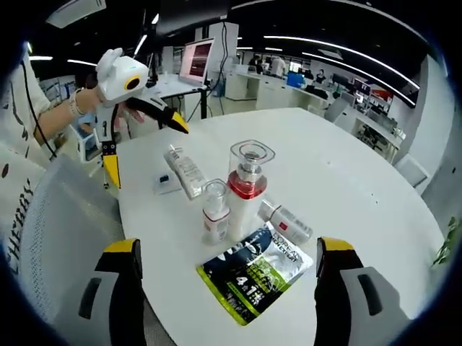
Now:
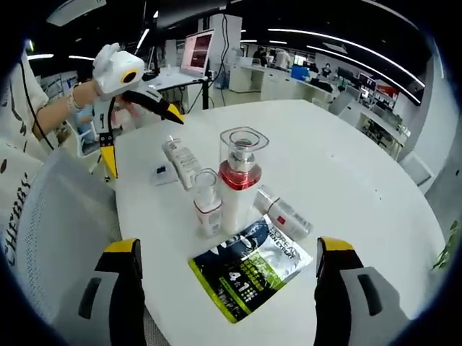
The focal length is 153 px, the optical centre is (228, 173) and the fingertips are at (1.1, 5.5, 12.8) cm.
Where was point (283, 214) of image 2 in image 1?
[284, 220]
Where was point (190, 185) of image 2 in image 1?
[195, 194]
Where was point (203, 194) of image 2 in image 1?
[212, 202]
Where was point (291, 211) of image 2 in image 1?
[293, 218]
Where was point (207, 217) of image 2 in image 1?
[216, 225]
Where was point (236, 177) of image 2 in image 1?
[244, 187]
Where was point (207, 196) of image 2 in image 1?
[216, 205]
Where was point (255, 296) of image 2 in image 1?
[263, 299]
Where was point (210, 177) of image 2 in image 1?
[220, 187]
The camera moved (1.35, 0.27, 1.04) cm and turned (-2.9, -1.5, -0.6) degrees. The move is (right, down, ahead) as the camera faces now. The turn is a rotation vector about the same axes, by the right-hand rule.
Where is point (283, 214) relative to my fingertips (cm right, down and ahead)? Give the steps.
Same point in image 1: (284, 220)
Lens distortion: small
With the camera's turn undone = (284, 220) rotated by (2.9, 1.5, 0.6) degrees = (287, 213)
Parallax in x = 287 − 283 = 4 px, too small to triangulate
Depth ≈ 23.5 cm
Right of the camera ≈ 9.0 cm
Down from the camera ≈ 6.7 cm
From the fingertips = (right, down, depth) − fingertips = (9.0, 6.7, 23.5) − (1.1, 5.5, 12.8) = (7.9, 1.2, 10.7) cm
Would the fingertips close on that exact spot? no
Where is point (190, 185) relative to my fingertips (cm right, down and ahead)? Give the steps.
Same point in image 1: (195, 194)
Lens distortion: small
With the camera's turn undone = (195, 194) rotated by (2.9, 1.5, 0.6) degrees = (199, 186)
Parallax in x = 199 − 190 = 9 px, too small to triangulate
Depth ≈ 29.7 cm
Right of the camera ≈ -7.6 cm
Down from the camera ≈ 2.4 cm
From the fingertips = (right, down, depth) − fingertips = (-7.6, 2.4, 29.7) − (1.1, 5.5, 12.8) = (-8.7, -3.1, 16.9) cm
Would the fingertips close on that exact spot? no
